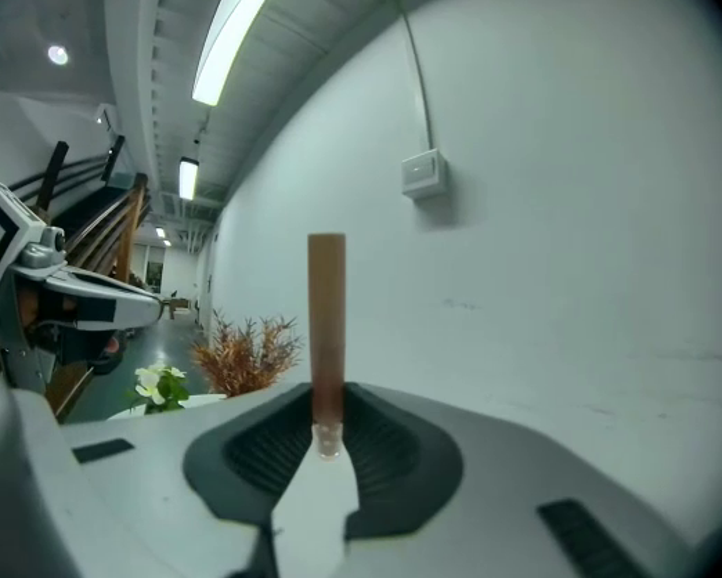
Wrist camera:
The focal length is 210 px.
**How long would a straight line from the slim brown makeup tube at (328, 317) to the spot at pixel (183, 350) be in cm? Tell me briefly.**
Straight line: 342.9 cm.

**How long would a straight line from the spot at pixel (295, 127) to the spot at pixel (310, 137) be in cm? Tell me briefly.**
Straight line: 31.9 cm.

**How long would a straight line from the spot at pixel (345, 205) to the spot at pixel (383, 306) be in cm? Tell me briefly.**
Straight line: 34.2 cm.

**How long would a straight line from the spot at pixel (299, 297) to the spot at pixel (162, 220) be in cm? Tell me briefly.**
Straight line: 414.3 cm.

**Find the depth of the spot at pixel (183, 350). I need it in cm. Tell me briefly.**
Maybe 228.7 cm.

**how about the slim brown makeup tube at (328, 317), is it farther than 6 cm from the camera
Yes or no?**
yes

